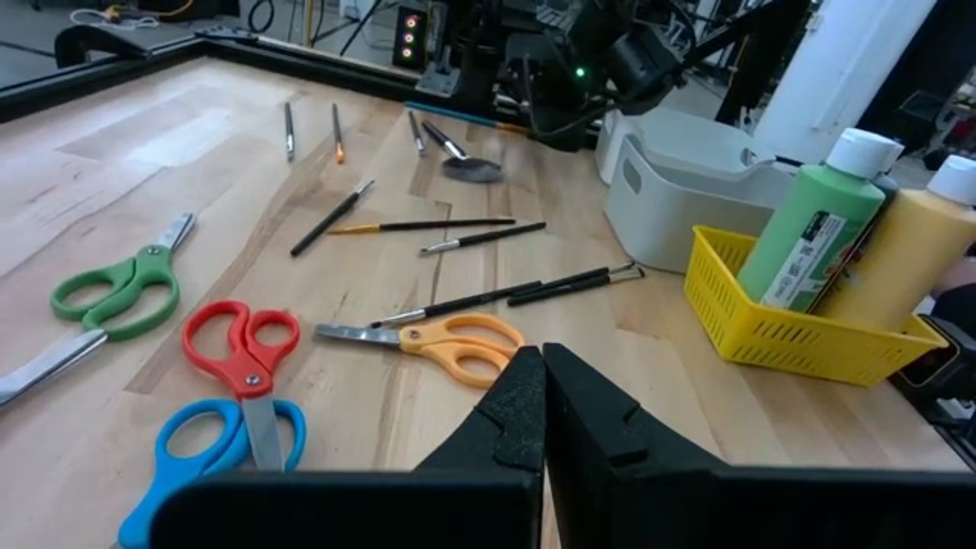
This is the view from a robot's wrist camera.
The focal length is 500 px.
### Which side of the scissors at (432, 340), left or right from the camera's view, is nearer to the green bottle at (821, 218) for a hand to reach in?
Right.

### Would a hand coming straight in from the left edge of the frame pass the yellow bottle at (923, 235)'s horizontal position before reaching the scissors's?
No.

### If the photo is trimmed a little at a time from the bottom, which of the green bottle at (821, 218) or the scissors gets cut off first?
The scissors.

